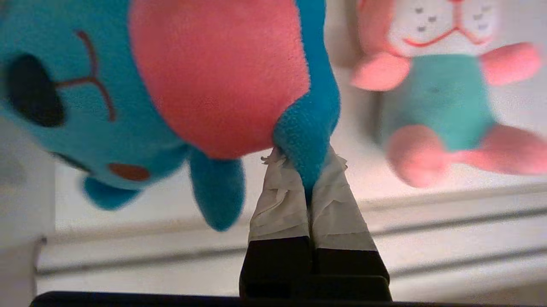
What's the distance to the pink toy seen at column 440, row 90 from the camera position (millimeters)? Format: JSON
=> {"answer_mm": 220}
What is the direct line distance between the pink toy seen at column 440, row 90 and pixel column 436, row 271 (millimeters)? Format: JSON
=> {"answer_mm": 188}
Find the depth of pixel column 139, row 218. Answer in millimeters. Format: JSON
=> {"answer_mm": 245}
the depth at pixel column 436, row 271 (millimeters)? Format: JSON
=> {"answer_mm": 286}
What's the difference between how far pixel column 201, row 273 is and how far pixel column 454, row 109 is from the camera (millimeters)? Format: JSON
=> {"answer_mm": 35}
What's the distance from my viewpoint to pixel column 341, row 54 (millimeters)? Format: JSON
=> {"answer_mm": 264}
